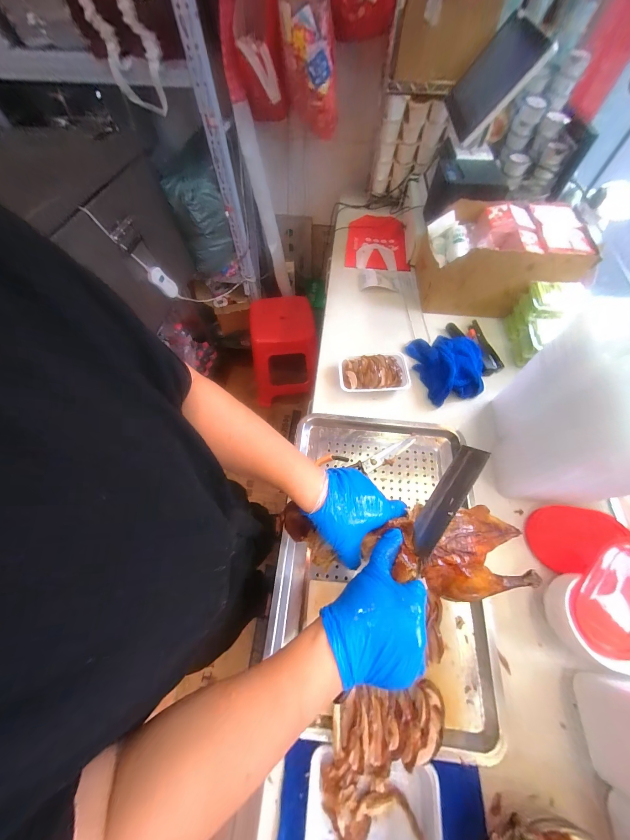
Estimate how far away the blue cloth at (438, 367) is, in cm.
67.3
